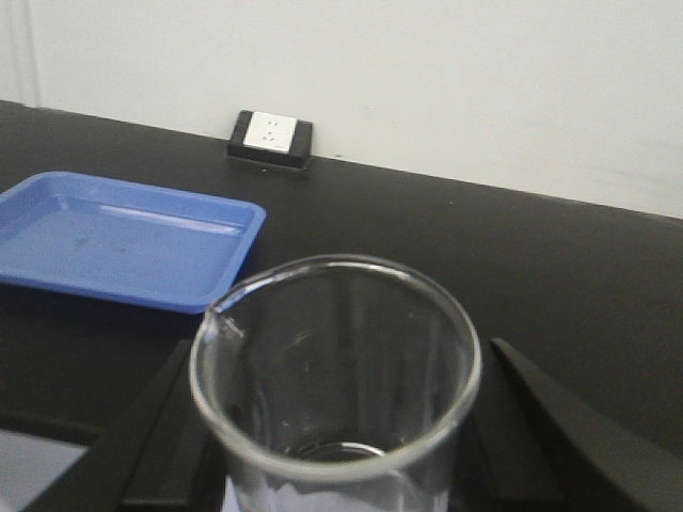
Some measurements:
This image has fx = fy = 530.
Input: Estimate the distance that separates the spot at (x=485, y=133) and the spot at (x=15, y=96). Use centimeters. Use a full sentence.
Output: Between the spot at (x=485, y=133) and the spot at (x=15, y=96), the distance is 96.2 cm.
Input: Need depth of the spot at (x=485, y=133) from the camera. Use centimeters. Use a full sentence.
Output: Along the camera's viewing axis, the spot at (x=485, y=133) is 102.4 cm out.
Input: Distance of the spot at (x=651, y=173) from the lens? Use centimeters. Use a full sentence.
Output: The z-distance from the camera to the spot at (x=651, y=173) is 101.9 cm.
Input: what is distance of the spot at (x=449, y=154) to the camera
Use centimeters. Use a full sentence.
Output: Looking through the camera, the spot at (x=449, y=154) is about 105.0 cm away.
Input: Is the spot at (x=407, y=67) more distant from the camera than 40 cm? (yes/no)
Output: Yes.
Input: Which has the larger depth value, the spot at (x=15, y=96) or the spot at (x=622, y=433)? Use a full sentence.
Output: From the camera's viewpoint, the farther of the spot at (x=15, y=96) and the spot at (x=622, y=433) is the spot at (x=15, y=96).
